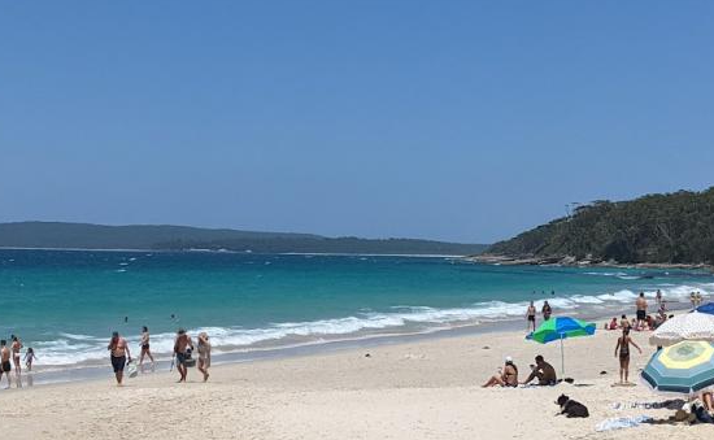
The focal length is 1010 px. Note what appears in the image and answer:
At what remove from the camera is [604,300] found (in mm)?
64650

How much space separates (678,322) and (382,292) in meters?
58.7

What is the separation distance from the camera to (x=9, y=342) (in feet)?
107

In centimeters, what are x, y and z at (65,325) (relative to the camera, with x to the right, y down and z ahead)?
(-1241, 450, 4217)

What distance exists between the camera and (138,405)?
2018 centimetres

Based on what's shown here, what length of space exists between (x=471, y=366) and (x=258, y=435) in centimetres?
1297

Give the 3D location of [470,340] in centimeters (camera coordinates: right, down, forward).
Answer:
(417, 450, 3729)

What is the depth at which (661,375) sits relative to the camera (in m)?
15.6

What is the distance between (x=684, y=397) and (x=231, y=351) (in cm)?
1890

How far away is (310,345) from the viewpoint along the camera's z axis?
36.7 m

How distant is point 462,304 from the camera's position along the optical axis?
6438cm

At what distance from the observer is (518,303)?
63.3m

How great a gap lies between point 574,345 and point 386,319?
15.7 m

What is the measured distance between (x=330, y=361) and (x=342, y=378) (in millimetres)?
4381

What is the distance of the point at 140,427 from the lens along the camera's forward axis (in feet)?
57.1

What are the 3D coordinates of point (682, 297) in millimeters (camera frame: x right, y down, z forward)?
(19504, 4781, 61578)

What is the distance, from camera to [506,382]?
22220 millimetres
